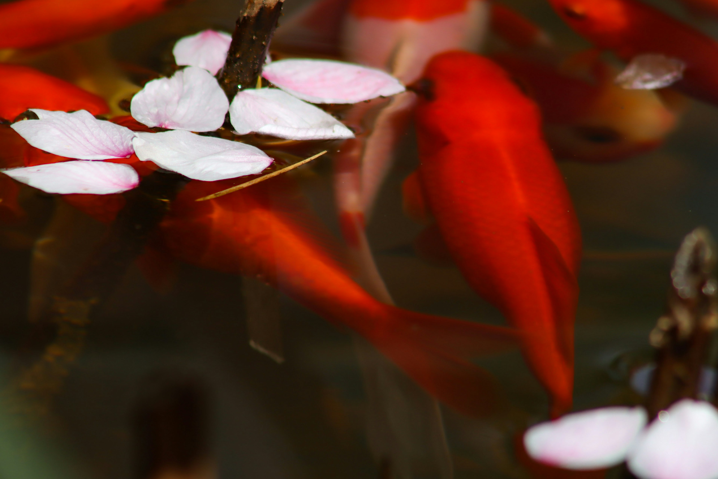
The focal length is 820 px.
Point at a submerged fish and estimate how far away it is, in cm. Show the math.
Pixel: (500, 207)
Opposite edges: (445, 54), (569, 406)
Apparent size = √((569 - 445)² + (406 - 54)²) = 373 px
True size ≈ 4.2 cm
Distance from the camera = focal length × true size / apparent size = 820 × 4.2 / 373 = 9.2 cm
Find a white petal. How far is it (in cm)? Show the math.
Pixel: (331, 80)
Opposite edges: (262, 73), (404, 89)
Apparent size = √((404 - 262)² + (89 - 73)²) = 143 px
True size ≈ 1.8 cm
Distance from the camera = focal length × true size / apparent size = 820 × 1.8 / 143 = 10.3 cm
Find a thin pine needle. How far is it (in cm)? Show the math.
Pixel: (259, 178)
Opposite edges: (194, 200), (325, 152)
Apparent size = √((325 - 194)² + (200 - 152)²) = 140 px
True size ≈ 1.6 cm
Distance from the camera = focal length × true size / apparent size = 820 × 1.6 / 140 = 9.4 cm
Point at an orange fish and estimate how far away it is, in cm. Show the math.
Pixel: (327, 286)
Opposite edges: (178, 197), (494, 395)
Apparent size = √((494 - 178)² + (395 - 197)²) = 373 px
True size ≈ 3.9 cm
Distance from the camera = focal length × true size / apparent size = 820 × 3.9 / 373 = 8.6 cm
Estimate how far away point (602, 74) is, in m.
0.120
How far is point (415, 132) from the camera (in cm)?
10.6
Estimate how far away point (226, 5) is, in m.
0.132
